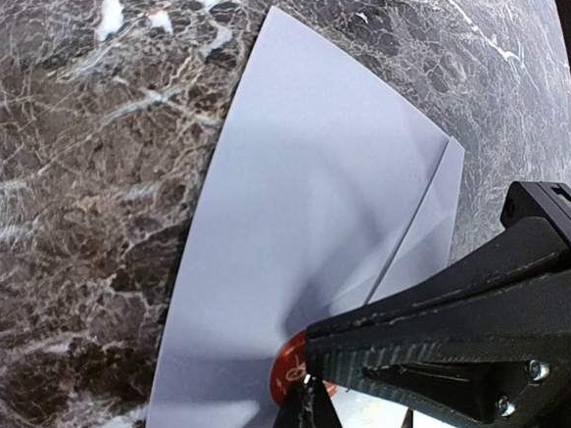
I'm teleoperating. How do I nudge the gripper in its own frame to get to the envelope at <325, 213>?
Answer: Right by 0.005 m, then up by 0.046 m, then forward by 0.030 m
